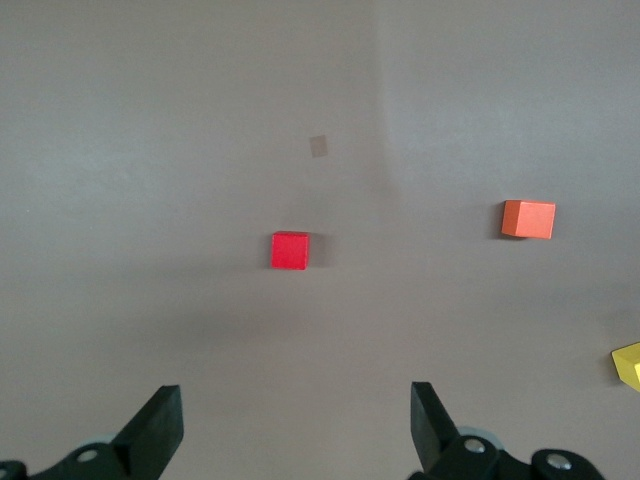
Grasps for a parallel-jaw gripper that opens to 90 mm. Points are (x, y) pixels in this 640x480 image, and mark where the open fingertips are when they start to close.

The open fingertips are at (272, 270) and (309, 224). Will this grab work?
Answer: Yes

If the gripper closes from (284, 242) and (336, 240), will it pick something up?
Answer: No

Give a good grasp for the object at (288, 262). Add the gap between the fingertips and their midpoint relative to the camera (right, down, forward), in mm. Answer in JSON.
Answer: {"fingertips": [[269, 248], [315, 249]], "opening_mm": 69, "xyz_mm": [-45, 7, 571]}

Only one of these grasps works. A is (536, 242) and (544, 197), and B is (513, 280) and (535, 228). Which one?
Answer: A

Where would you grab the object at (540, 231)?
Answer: [[520, 248], [527, 189]]

